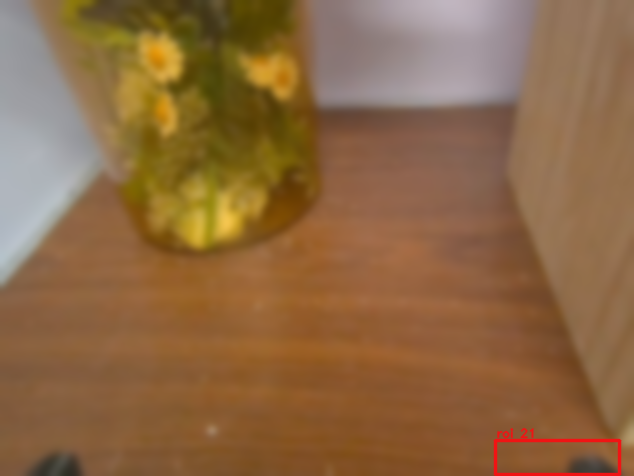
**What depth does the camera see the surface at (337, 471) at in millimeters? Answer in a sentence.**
That's 201 mm.

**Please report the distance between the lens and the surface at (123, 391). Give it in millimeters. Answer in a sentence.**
The surface at (123, 391) sits about 241 mm away.

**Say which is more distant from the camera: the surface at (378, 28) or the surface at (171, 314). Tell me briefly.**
Farther: the surface at (378, 28)

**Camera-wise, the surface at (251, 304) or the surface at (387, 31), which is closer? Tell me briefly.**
Going with the surface at (251, 304).

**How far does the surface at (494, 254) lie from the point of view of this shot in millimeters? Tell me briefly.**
Maybe 281 mm.

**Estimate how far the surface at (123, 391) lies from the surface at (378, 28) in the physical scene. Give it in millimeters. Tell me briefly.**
Approximately 354 mm.

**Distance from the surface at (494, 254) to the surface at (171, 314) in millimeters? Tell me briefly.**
Just about 197 mm.

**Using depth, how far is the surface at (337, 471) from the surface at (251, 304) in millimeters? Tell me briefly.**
About 103 mm.

